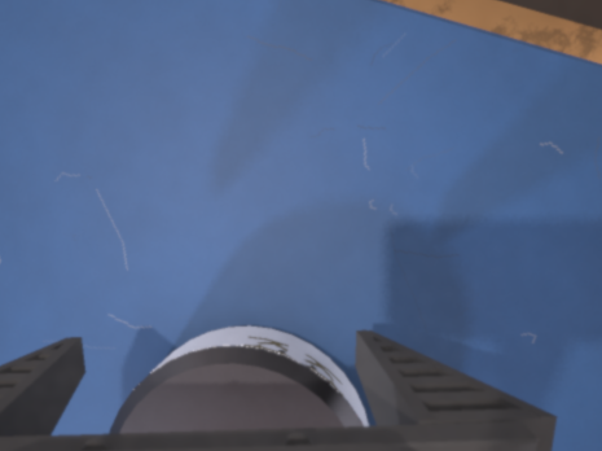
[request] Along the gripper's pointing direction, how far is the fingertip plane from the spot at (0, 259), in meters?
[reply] 0.050
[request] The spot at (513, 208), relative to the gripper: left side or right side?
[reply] right
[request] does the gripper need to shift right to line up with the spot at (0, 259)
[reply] No.
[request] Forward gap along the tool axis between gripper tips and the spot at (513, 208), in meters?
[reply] 0.027
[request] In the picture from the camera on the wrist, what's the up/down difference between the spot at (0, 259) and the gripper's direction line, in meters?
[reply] up 0.014
